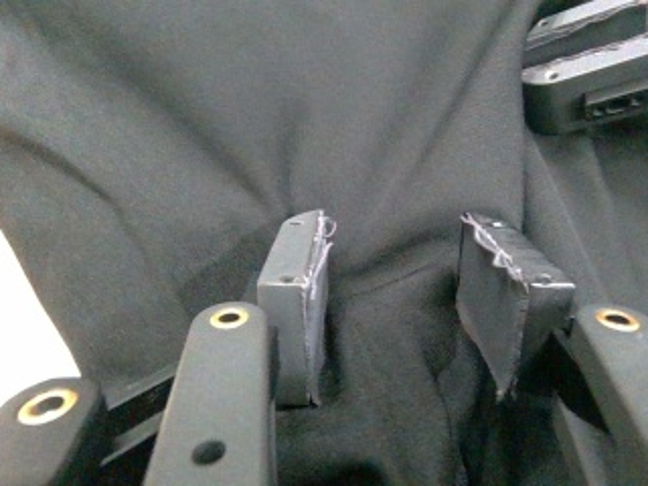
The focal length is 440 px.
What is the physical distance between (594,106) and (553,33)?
0.04 metres

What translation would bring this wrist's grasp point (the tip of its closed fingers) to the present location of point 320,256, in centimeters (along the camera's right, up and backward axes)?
(-1.7, -0.1, 1.7)

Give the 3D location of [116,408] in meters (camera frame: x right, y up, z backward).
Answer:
(-0.032, -0.025, -0.069)

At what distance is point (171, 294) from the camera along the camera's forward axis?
0.385 feet

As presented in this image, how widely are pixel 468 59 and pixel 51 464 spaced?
0.535 feet

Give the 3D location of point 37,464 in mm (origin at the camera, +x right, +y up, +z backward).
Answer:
(-32, -25, -51)

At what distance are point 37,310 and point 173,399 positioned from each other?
0.07m

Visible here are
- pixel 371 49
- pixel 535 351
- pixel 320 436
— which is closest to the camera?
pixel 535 351

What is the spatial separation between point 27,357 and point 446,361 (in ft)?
0.35

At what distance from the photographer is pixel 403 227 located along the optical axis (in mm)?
136

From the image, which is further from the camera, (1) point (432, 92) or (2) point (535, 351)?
(1) point (432, 92)

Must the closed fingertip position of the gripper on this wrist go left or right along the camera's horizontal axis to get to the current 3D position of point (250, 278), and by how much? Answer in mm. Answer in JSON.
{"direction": "left", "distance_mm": 38}

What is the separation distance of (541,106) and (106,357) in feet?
0.50

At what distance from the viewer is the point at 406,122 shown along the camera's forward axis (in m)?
0.15

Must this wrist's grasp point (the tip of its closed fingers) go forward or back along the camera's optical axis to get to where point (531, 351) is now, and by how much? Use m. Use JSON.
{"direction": "back", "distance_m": 0.035}

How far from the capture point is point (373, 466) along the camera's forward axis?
10.4cm

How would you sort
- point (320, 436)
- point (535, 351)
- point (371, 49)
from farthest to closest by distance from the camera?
1. point (371, 49)
2. point (320, 436)
3. point (535, 351)

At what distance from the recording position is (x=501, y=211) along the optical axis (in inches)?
5.39

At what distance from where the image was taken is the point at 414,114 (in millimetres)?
150

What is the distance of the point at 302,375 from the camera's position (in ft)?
0.26

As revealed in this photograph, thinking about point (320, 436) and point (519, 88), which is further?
point (519, 88)

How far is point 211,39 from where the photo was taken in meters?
0.13

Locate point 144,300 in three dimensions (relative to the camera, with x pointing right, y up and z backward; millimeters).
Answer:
(-45, -14, -113)

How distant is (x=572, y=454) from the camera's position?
2.52 inches

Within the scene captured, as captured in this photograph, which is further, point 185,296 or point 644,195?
point 644,195

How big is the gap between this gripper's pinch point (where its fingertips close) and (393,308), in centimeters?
2.4

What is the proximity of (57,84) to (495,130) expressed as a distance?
133 millimetres
